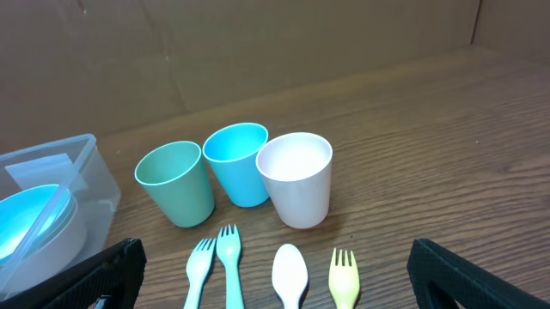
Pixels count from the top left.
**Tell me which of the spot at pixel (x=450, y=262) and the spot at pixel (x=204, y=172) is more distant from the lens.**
the spot at pixel (x=204, y=172)

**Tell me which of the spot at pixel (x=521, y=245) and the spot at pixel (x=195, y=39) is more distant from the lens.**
the spot at pixel (x=195, y=39)

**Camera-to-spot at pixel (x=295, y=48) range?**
~576 millimeters

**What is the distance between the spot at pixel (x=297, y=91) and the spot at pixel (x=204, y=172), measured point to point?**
~347 millimeters

